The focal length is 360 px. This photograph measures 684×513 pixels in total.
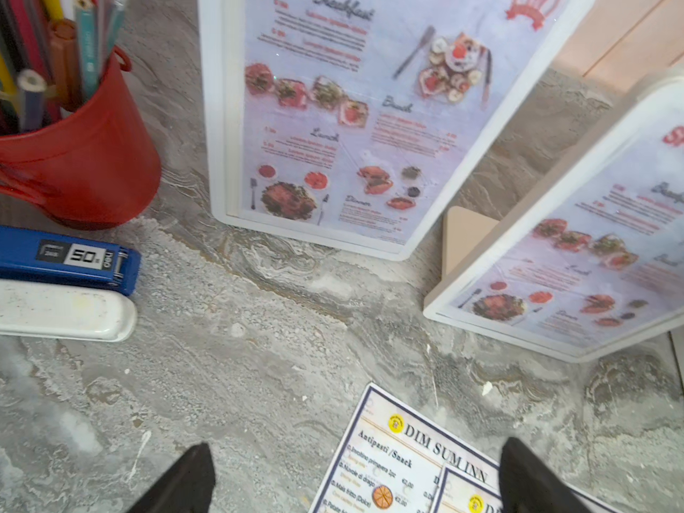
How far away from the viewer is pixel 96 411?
247mm

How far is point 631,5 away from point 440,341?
41.1cm

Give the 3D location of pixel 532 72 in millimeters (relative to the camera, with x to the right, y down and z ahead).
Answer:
(95, -86, 175)

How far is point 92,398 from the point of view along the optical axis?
249 mm

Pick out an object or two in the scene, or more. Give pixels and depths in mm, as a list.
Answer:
- white case (21,309): 221 mm
- red pencil cup (72,162): 203 mm
- blue stapler (16,259): 223 mm

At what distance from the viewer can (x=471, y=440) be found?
29.6 cm

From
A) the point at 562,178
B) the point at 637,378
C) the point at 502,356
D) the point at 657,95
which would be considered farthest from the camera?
the point at 637,378

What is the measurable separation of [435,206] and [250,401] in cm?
18.9

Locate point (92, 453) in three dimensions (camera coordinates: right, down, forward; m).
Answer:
(-0.161, 0.119, 0.241)

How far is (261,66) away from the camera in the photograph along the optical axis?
0.613ft

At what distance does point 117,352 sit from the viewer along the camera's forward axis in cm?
25.9

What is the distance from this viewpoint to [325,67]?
18.4cm

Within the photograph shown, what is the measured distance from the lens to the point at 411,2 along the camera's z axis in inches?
6.16

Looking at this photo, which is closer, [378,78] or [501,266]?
[378,78]

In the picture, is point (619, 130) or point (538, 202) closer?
point (619, 130)

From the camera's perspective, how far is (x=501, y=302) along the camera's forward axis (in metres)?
0.28

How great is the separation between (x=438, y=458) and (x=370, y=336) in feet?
0.34

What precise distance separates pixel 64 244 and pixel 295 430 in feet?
0.63
